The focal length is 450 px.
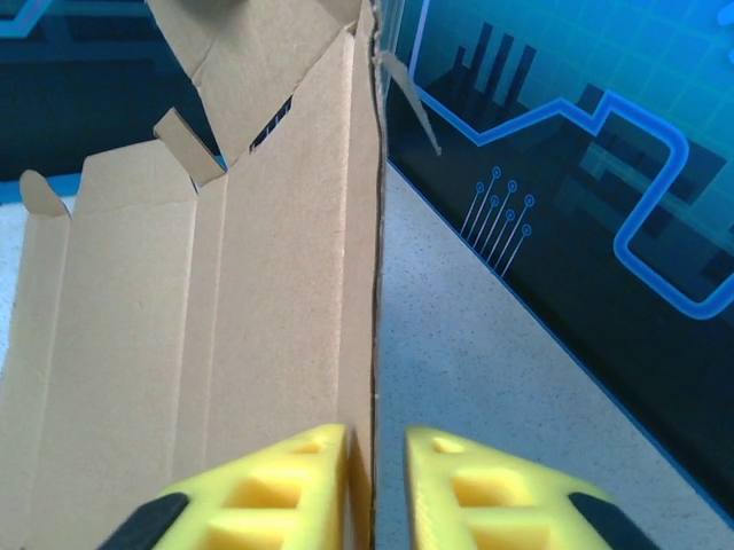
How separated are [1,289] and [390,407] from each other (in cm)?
48.6

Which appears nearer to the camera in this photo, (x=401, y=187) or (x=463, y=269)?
(x=463, y=269)

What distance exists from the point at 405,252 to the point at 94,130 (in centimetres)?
52.5

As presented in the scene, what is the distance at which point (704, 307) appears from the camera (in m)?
0.464

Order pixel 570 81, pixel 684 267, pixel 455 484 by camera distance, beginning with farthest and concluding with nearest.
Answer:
1. pixel 570 81
2. pixel 684 267
3. pixel 455 484

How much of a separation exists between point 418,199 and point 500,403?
1.339 feet

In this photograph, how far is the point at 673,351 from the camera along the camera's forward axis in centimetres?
50.2

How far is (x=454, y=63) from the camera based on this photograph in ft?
2.283

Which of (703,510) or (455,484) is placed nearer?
(455,484)

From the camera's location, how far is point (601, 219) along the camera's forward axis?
542 mm

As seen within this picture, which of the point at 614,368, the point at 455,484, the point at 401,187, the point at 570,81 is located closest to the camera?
the point at 455,484

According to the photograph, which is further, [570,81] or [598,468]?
[570,81]

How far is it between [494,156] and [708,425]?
0.430 m

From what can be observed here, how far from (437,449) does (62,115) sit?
2.626ft

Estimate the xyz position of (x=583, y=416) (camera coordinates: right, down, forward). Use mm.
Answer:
(259, 165, 538)

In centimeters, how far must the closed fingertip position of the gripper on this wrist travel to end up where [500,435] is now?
45.7

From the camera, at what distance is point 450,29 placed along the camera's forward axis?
2.260ft

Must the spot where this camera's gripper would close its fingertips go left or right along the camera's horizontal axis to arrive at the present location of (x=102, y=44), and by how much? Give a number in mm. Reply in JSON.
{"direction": "left", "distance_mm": 379}

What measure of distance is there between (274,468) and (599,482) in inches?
20.58

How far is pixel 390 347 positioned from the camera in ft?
1.858

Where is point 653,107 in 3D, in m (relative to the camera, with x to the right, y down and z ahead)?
(0.297, -0.180, 0.464)

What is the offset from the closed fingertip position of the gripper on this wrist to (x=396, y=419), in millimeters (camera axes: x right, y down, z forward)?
(29, 121, 404)

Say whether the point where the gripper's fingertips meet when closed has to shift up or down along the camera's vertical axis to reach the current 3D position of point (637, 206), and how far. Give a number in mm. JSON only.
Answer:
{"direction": "up", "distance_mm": 117}

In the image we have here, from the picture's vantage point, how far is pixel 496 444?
0.495 metres

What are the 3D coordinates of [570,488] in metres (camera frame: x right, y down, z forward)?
(0.029, 0.030, 0.064)

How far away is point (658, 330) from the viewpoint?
51.1cm

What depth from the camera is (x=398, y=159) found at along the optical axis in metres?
0.891
